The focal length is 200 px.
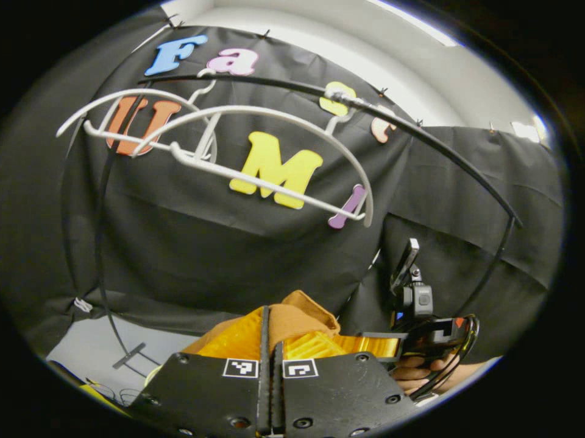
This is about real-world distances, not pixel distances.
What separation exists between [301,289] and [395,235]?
22.59 inches

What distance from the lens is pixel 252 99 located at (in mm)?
631

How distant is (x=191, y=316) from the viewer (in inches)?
32.59

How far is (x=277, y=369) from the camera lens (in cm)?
5.9

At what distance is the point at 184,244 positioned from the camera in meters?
0.69

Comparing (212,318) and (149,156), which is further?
(212,318)

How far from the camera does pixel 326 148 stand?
79.6 cm

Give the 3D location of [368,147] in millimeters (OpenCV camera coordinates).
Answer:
(374, -391, 840)

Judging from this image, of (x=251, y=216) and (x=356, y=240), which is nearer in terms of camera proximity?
(x=251, y=216)

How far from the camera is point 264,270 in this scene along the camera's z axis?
881mm

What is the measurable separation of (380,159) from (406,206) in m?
0.29

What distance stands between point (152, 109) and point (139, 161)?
24.9 centimetres

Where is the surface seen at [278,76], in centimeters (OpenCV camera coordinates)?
(-4.1, -69.9, 62.9)

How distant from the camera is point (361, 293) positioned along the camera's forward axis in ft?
3.18

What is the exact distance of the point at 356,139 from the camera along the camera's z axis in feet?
2.65

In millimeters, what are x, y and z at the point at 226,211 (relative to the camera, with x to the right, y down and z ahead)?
(-256, -34, 724)

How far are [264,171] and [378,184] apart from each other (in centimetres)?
57.7

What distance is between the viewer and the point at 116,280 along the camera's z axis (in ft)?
1.97

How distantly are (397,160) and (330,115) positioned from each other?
1.450 feet

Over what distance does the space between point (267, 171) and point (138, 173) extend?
19.93 inches

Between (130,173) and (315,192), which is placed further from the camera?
(315,192)
